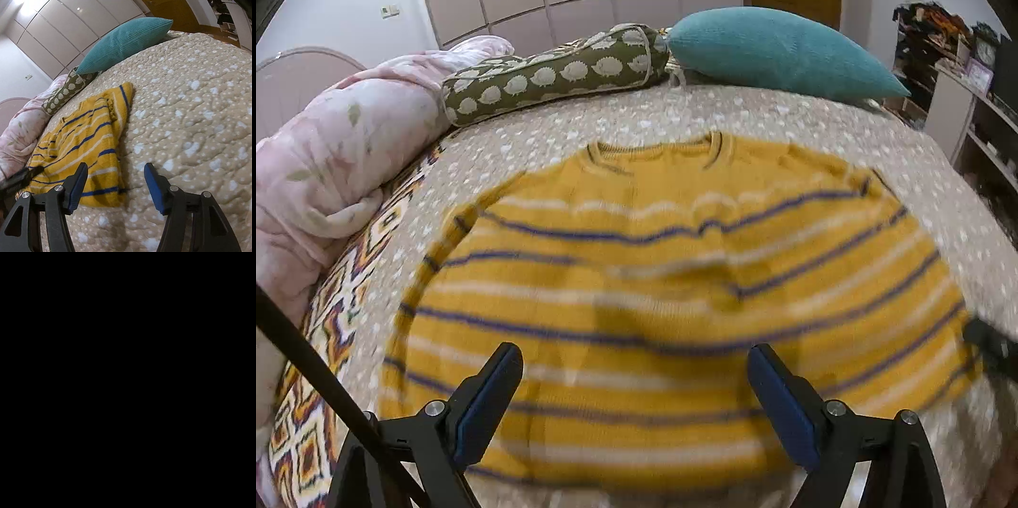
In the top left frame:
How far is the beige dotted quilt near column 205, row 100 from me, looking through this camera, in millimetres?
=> Roughly 126 mm from the viewpoint.
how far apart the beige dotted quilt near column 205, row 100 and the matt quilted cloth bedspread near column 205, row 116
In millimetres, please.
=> ~26 mm
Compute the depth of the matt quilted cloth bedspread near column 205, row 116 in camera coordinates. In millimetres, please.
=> About 115 mm from the camera.
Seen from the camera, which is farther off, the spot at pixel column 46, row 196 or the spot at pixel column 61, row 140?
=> The spot at pixel column 61, row 140, I'd say.
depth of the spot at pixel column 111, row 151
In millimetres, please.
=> Somewhere near 124 mm.
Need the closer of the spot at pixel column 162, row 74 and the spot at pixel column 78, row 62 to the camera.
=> The spot at pixel column 162, row 74 sits closer.
